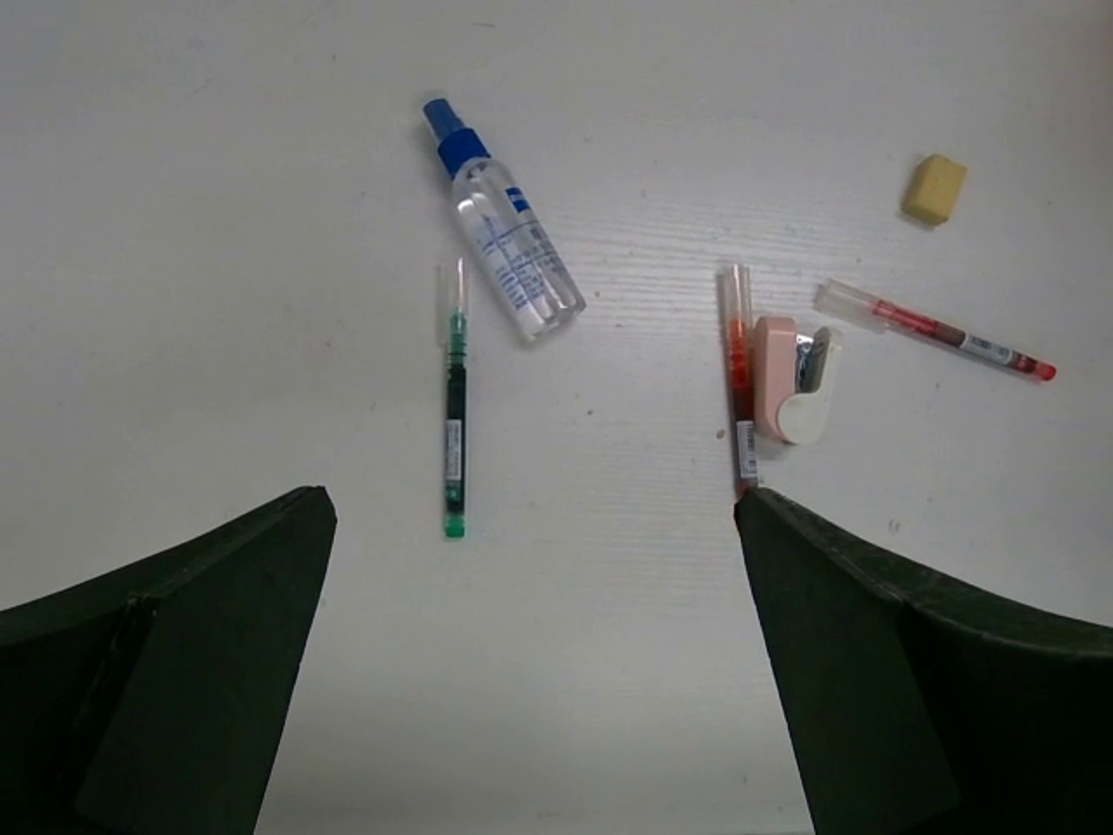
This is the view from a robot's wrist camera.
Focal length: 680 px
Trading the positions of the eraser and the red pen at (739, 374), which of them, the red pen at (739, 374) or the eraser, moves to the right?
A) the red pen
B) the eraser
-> A) the red pen
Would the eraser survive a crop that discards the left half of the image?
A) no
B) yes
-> B) yes
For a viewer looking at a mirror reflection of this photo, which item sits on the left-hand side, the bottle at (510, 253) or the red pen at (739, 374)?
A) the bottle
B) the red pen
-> B) the red pen
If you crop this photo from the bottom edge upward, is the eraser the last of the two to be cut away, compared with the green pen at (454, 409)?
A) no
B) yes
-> B) yes
